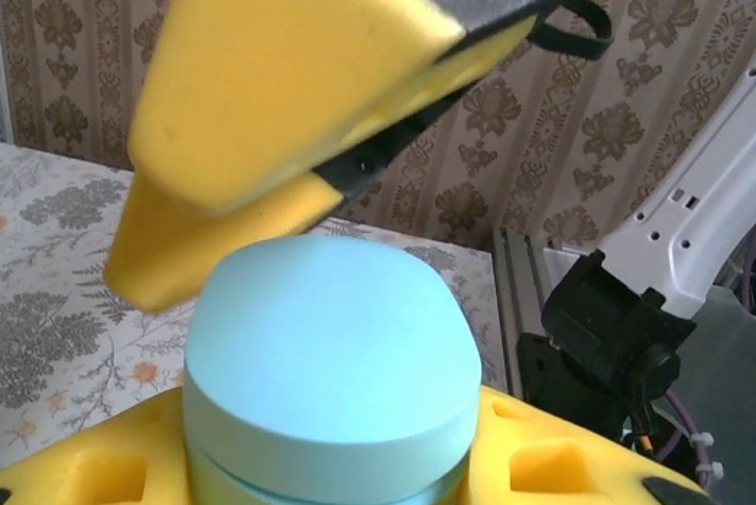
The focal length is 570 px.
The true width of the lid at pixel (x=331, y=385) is 36mm.
